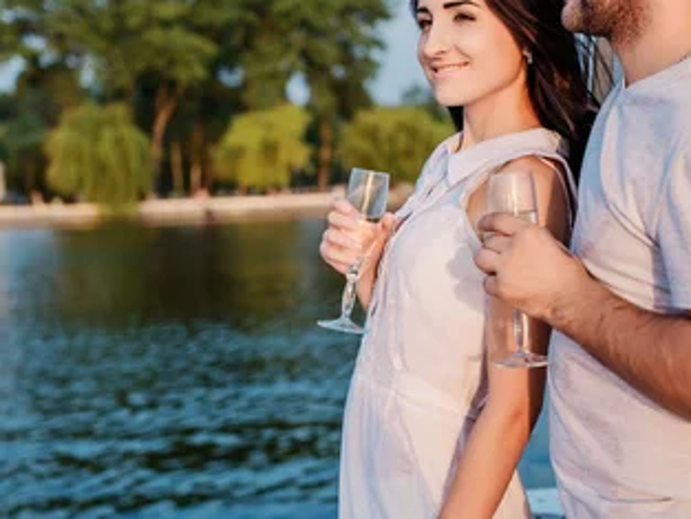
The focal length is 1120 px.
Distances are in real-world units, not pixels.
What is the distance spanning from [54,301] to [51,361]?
215 inches

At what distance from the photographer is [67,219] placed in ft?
130

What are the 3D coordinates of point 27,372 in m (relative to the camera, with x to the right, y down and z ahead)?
(-3.55, 1.26, 12.51)

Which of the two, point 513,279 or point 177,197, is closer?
point 513,279

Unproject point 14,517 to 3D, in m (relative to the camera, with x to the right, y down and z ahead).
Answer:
(-2.11, 1.65, 7.14)

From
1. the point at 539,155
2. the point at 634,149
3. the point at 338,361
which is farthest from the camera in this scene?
the point at 338,361

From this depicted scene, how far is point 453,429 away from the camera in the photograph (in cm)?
153

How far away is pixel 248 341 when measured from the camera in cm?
1418

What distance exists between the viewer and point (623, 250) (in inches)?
47.0

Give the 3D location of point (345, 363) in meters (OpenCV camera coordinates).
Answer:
(0.00, 1.16, 12.57)

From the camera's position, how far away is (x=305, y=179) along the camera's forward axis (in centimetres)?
5302

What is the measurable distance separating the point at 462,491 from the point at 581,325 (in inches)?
14.4

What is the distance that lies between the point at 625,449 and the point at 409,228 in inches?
19.0

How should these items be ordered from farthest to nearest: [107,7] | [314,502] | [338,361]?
[107,7] → [338,361] → [314,502]

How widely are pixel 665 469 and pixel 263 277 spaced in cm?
2000

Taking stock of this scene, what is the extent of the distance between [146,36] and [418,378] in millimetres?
45685

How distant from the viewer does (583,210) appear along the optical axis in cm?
125

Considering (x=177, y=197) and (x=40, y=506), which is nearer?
(x=40, y=506)

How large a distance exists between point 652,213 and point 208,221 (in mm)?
38590

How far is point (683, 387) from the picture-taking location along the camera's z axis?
3.59 ft

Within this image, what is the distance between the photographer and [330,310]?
1638 centimetres

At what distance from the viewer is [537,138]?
1562mm

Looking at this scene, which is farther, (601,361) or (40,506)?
(40,506)
